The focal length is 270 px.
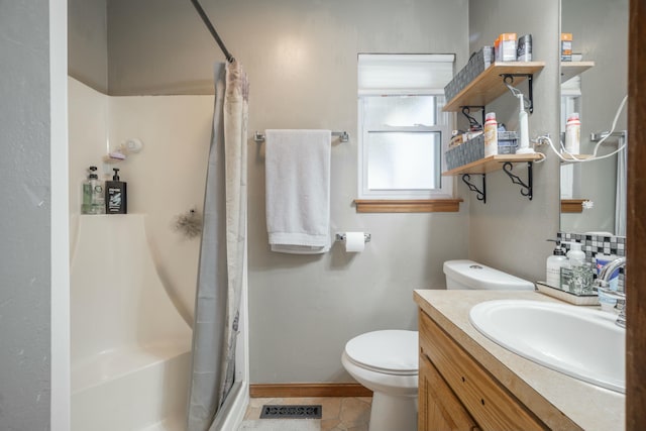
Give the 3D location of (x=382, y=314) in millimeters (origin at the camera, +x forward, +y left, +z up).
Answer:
(1604, -348, -583)

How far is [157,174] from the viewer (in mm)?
1669

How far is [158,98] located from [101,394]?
1.55 m

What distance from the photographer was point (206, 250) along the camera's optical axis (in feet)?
3.79

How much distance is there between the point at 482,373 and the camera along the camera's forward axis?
0.60 metres

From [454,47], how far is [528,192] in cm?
99

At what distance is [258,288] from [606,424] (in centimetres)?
143

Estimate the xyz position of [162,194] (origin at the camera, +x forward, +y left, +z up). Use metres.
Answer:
(1.67, 0.99, 0.13)

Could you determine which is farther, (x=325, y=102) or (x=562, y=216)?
(x=325, y=102)

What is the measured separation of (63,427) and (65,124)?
60cm

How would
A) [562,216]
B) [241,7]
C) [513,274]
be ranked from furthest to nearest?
[241,7] → [513,274] → [562,216]

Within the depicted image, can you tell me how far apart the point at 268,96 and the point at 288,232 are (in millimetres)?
794

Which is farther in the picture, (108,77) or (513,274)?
(108,77)

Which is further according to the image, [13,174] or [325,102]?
[325,102]

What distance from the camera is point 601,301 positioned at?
766 millimetres

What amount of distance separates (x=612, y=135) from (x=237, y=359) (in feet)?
6.06

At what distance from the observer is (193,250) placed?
1647 mm

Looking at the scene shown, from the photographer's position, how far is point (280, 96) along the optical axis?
157 centimetres

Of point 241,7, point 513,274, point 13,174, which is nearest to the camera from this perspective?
point 13,174

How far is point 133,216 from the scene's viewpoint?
1608 millimetres

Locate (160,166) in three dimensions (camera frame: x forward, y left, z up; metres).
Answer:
(1.67, 1.00, 0.30)

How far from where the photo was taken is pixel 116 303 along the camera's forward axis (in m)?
1.51

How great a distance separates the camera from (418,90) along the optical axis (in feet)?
5.45
